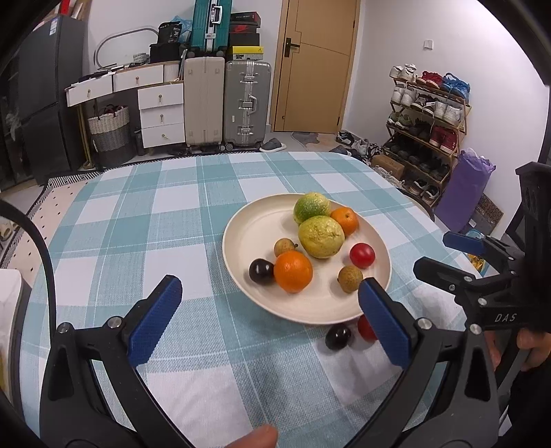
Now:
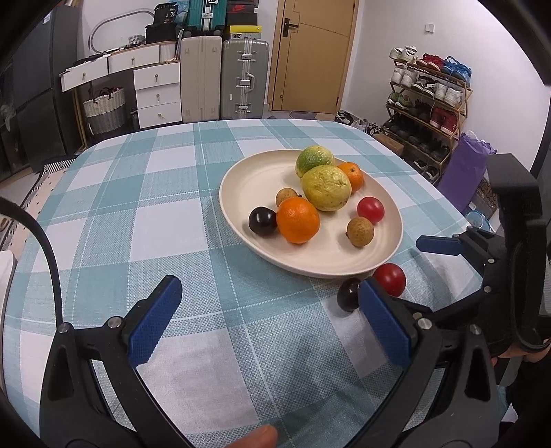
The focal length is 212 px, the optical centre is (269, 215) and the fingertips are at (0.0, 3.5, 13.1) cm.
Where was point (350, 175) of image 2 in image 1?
[344, 222]
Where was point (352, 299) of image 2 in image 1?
[338, 341]
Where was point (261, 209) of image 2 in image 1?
[260, 261]
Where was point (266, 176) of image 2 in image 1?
[266, 221]
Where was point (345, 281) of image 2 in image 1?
[333, 326]
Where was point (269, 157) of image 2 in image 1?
[268, 202]
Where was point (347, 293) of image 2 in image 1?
[334, 336]
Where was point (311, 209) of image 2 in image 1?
[305, 263]
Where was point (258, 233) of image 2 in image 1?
[257, 282]
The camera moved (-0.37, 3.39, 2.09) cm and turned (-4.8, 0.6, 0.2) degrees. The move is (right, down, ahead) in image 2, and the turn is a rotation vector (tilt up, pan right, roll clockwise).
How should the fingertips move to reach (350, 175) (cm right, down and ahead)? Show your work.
Match in image 1: (344, 222)
Lens distortion: too large to triangulate
Depth: about 24.0 cm
Right of the camera: about 9.7 cm
Down from the camera: about -4.8 cm
From the fingertips = (right, down, depth) - fingertips = (9.7, -4.8, 24.0) - (0.0, 3.5, 13.1) = (9.7, -8.3, 10.9) cm
Would closing now pinch that exact spot? no
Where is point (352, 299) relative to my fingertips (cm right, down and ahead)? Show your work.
Match in image 1: (338, 341)
Lens distortion: too large to triangulate
Depth: about 14.0 cm
Right of the camera: about 6.2 cm
Down from the camera: about 6.2 cm
From the fingertips = (right, down, depth) - fingertips = (6.2, 6.2, 14.0) - (0.0, 3.5, 13.1) = (6.2, 2.7, 0.9) cm
Would closing now pinch that exact spot? no
